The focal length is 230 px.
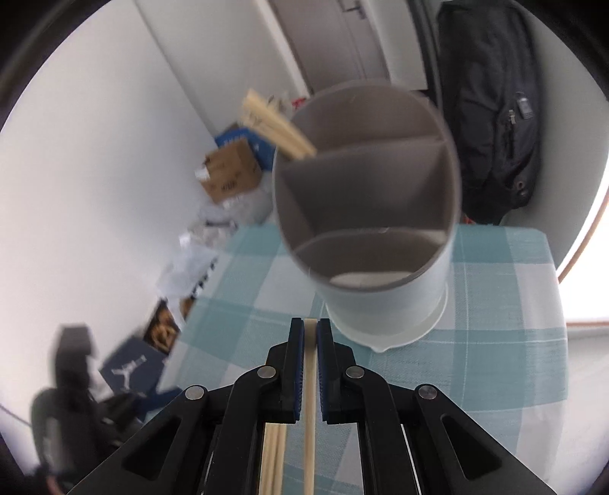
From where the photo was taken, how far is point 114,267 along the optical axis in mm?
727

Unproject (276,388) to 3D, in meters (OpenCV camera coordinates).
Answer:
(-0.012, 0.043, 0.072)

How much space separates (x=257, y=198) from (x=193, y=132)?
55.2 cm

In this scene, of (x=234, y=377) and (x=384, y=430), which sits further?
(x=234, y=377)

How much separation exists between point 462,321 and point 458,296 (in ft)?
0.089

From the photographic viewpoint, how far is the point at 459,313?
185mm

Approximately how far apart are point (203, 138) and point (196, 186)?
0.959 ft

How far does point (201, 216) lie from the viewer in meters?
1.138

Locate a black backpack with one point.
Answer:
(491, 114)

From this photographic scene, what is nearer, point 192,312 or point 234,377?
point 234,377

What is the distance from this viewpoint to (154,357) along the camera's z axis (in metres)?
0.640

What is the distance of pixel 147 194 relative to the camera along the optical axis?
0.840m

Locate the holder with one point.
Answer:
[365,213]

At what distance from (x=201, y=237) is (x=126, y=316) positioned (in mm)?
525

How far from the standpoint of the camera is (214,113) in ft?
3.708

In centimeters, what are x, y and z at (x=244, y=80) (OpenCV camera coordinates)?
(-49.1, -134.8, 128.1)

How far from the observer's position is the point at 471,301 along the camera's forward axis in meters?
0.186

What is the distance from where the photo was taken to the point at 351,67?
1657 mm

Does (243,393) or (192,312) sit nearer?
(243,393)
